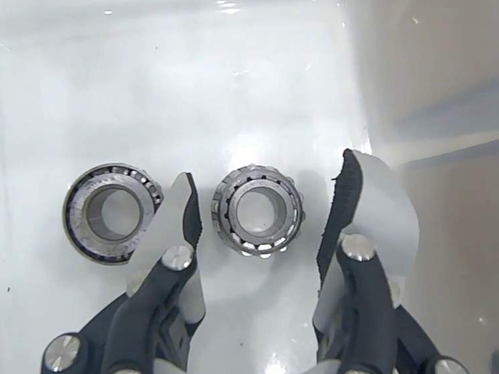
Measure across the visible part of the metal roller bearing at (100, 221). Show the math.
Actual span ~ 3.7 cm
Edge pixels: (82, 254), (131, 167)
Span in pixels = sqrt((131 - 82)**2 + (254 - 167)**2) = 100 px
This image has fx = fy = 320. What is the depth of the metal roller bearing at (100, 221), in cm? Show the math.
Depth = focal length * actual span / span in pixels = 320 * 3.7 / 100 = 11.8 cm
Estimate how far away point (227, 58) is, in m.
0.141
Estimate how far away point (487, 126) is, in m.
0.087
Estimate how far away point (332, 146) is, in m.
0.144
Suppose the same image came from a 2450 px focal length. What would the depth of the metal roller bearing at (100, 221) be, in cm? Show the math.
Depth = focal length * actual span / span in pixels = 2450 * 3.7 / 100 = 90.7 cm
